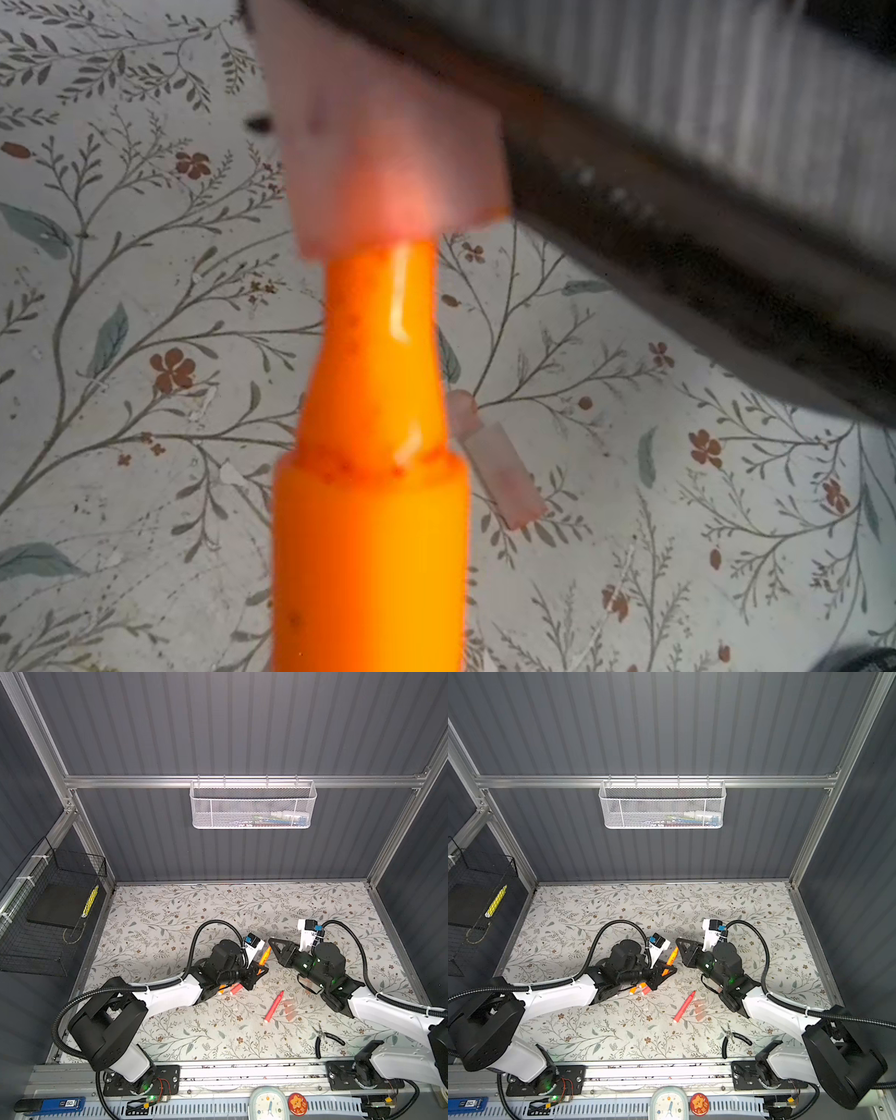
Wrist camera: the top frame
Looking through the camera, point (232, 259) is about 10.7 inches away.
Of point (800, 485) and point (551, 415), the camera is closer to point (551, 415).
The camera sees point (611, 665) at a depth of 10.3 inches.
distance from point (800, 485) to point (675, 568) is roughly 4.0 inches
Point (675, 568) has a depth from the camera of 11.8 inches.
The distance from the camera to point (242, 458) is 9.1 inches.
